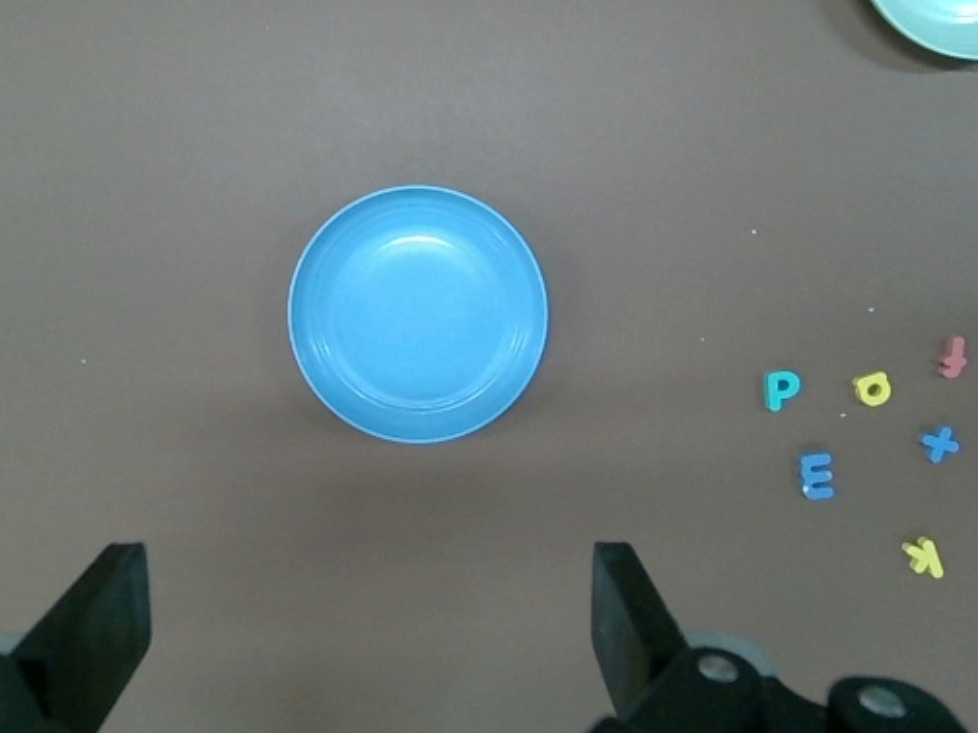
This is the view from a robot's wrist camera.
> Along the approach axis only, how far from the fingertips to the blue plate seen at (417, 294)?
16.8in.
